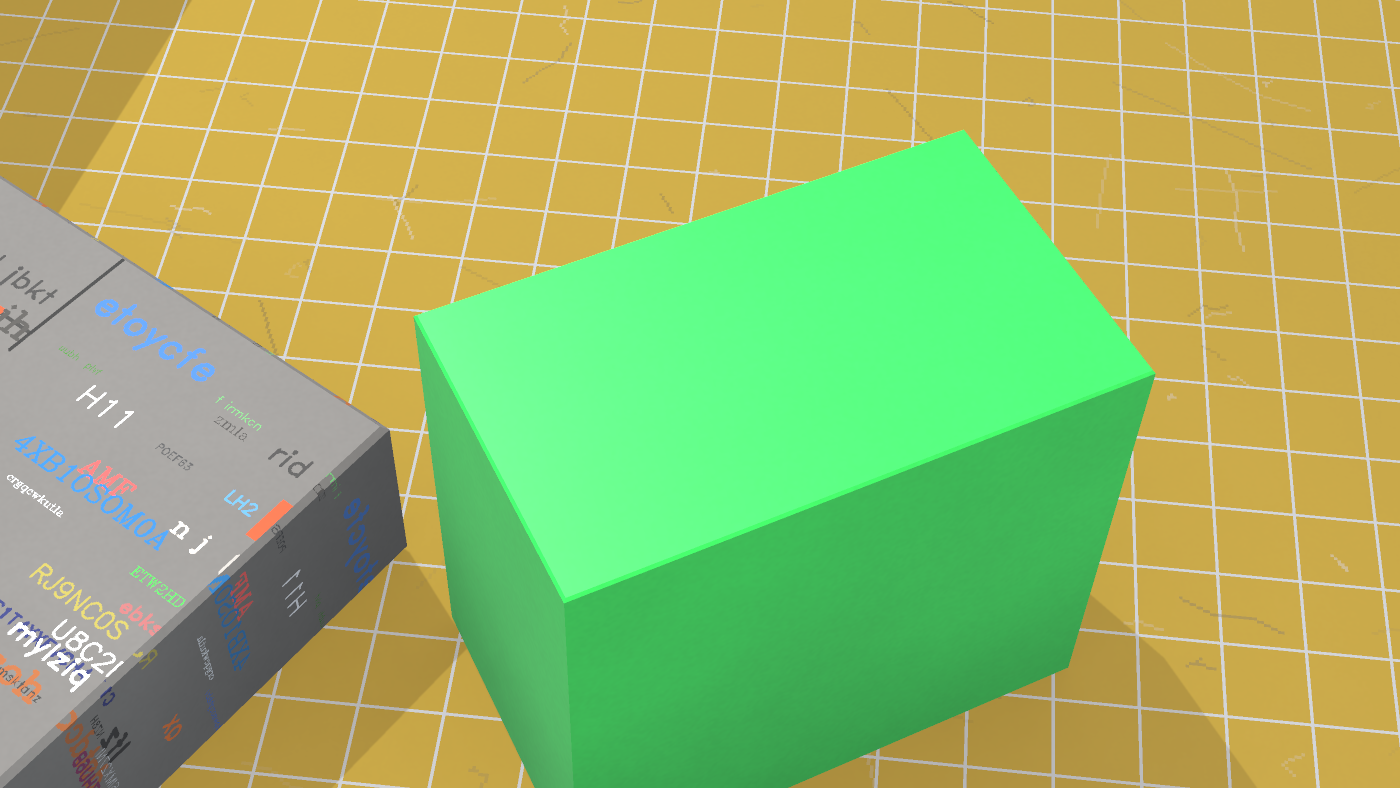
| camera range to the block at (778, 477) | 22 cm |
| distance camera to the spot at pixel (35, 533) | 26 cm |
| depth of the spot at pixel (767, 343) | 23 cm |
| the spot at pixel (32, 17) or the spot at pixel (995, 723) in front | The spot at pixel (995, 723) |
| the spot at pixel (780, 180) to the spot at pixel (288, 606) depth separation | 6 cm |
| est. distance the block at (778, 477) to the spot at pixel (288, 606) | 8 cm |
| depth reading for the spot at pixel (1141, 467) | 30 cm |
